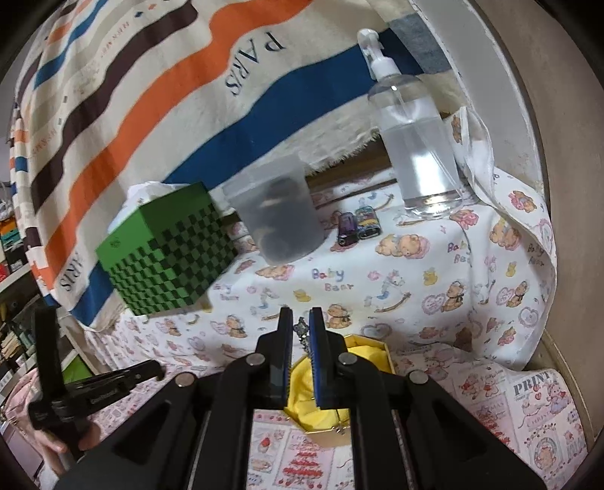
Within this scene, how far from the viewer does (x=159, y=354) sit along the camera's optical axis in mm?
375

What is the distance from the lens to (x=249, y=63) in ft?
0.629

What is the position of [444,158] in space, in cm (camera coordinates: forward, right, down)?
(18.3, 14.3, -9.6)

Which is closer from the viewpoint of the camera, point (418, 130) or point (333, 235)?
point (418, 130)

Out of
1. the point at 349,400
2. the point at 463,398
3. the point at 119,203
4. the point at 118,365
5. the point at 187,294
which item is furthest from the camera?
the point at 118,365

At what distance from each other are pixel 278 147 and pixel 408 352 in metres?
0.298

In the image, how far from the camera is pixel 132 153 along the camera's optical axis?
0.289 meters

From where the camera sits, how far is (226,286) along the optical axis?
10.30 inches

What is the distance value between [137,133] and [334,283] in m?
0.376

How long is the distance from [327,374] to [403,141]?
8.68 inches

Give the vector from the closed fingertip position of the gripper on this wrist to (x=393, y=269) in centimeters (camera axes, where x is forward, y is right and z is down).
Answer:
(6.9, 8.3, -2.3)

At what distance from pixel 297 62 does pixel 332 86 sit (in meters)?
0.049

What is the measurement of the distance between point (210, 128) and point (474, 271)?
1.167 ft

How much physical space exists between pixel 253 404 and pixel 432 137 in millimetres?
248

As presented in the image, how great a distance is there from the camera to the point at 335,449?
15.7 centimetres

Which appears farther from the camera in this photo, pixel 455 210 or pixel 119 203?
pixel 119 203

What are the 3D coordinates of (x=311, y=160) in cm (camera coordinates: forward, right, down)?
(25.6, 1.3, -11.1)

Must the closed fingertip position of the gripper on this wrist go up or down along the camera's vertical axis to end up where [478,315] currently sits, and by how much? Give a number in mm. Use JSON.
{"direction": "down", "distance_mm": 25}

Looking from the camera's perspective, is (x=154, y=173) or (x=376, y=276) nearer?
(x=376, y=276)

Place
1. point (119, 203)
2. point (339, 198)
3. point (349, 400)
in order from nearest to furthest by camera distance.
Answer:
point (349, 400)
point (339, 198)
point (119, 203)

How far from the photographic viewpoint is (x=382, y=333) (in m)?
0.236

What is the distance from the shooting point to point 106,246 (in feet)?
0.804

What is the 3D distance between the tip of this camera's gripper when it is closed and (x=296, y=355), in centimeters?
17.9

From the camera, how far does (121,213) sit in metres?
0.268

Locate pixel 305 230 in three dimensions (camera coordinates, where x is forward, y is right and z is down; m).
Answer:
(0.241, 0.005, -0.025)

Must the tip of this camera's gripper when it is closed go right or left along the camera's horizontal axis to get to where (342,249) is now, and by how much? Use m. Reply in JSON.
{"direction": "right", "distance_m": 0.040}

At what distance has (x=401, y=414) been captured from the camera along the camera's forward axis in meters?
0.058
